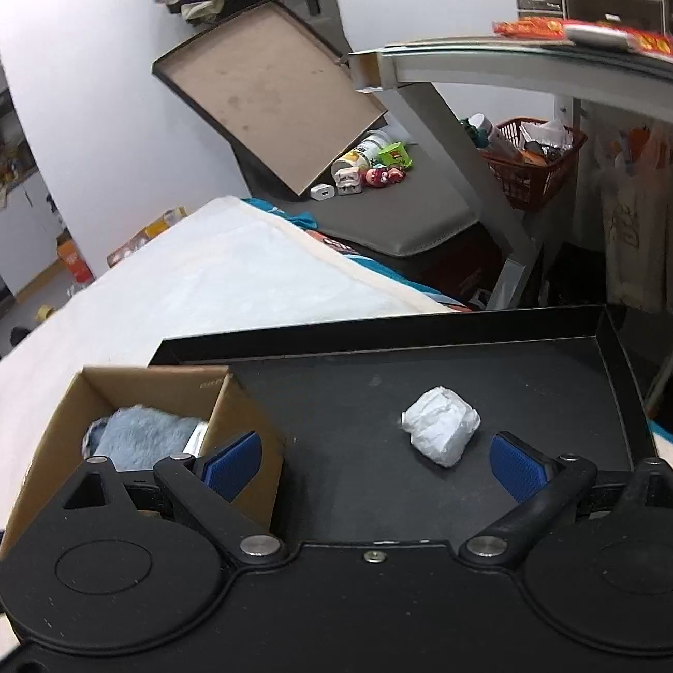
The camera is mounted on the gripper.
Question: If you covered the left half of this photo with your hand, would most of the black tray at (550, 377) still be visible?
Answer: Yes

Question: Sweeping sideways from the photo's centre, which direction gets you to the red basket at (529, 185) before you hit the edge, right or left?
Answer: Right

